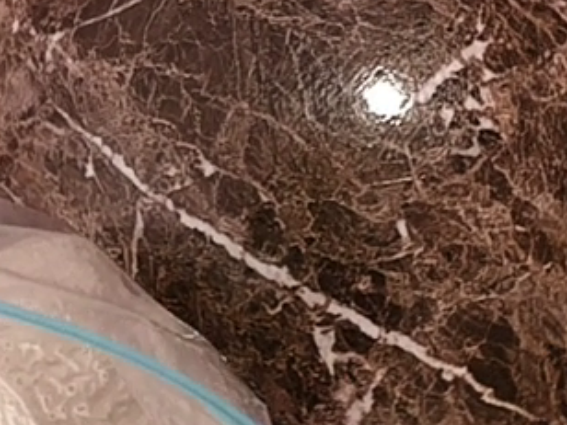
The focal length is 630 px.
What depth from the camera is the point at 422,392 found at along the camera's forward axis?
0.231 meters

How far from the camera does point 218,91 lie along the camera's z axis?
0.287 metres

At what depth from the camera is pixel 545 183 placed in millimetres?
223

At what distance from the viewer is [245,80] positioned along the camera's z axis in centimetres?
28.2

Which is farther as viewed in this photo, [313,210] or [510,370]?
[313,210]

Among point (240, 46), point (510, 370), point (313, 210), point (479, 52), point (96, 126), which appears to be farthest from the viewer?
point (96, 126)

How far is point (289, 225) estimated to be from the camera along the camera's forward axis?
263mm

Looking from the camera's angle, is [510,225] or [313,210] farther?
[313,210]

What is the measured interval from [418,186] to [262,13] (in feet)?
0.362

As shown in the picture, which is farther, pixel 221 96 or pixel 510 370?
pixel 221 96

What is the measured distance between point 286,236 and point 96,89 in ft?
0.448

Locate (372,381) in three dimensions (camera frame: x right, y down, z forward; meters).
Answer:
(0.035, 0.066, 0.240)

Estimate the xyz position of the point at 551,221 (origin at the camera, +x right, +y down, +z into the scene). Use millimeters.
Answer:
(99, 3, 220)

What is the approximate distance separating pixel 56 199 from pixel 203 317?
4.39 inches

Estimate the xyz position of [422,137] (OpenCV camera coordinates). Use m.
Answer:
(0.055, -0.030, 0.245)

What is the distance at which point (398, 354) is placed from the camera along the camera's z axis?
0.777ft

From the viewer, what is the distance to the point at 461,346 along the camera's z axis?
0.228 m

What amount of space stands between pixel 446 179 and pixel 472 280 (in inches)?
1.58

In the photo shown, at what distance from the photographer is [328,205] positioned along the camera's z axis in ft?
0.844

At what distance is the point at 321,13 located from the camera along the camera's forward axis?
27.0cm

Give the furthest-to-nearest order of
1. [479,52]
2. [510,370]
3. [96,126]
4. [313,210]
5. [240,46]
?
[96,126], [240,46], [313,210], [479,52], [510,370]

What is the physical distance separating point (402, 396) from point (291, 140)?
11.5cm

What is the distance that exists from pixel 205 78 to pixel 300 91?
5.0 centimetres
